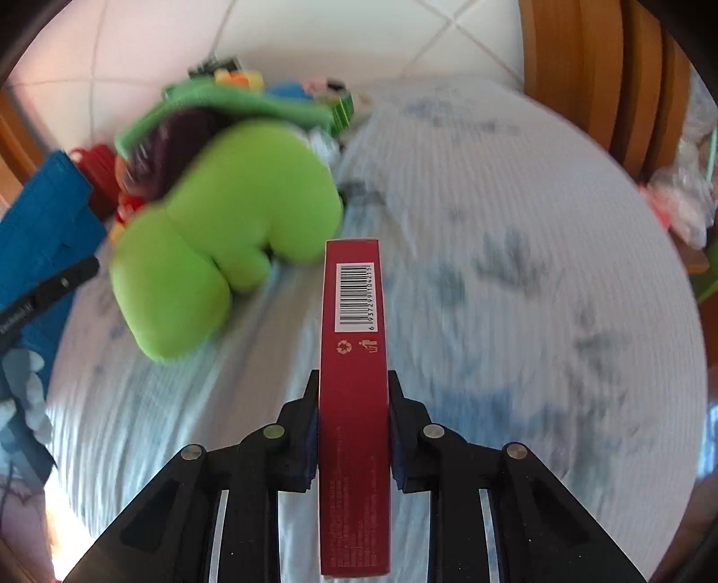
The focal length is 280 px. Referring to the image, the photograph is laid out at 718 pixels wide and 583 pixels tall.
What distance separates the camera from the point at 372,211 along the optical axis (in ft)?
0.747

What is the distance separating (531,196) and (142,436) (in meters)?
0.416

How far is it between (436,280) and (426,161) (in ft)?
0.503

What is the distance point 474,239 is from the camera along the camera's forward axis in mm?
190

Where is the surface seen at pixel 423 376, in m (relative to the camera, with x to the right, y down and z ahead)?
(0.039, 0.040, 0.152)

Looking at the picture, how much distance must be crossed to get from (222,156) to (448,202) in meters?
0.180

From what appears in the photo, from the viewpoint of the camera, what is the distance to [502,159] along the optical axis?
0.758ft

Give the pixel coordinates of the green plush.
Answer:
(225, 233)

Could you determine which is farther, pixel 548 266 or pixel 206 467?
pixel 548 266

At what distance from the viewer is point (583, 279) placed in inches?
5.86

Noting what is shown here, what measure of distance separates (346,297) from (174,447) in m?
0.187

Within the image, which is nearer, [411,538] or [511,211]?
[411,538]

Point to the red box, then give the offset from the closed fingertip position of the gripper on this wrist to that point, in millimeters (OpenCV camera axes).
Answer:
(353,404), offset (-1, -2, -35)

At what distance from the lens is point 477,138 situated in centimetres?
26.3

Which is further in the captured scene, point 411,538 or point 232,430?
point 232,430

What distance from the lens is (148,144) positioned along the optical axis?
0.135 m

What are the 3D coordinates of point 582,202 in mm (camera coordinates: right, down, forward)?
(211, -97, 179)

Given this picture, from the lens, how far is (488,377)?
14.1cm

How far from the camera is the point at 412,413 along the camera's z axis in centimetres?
8.7
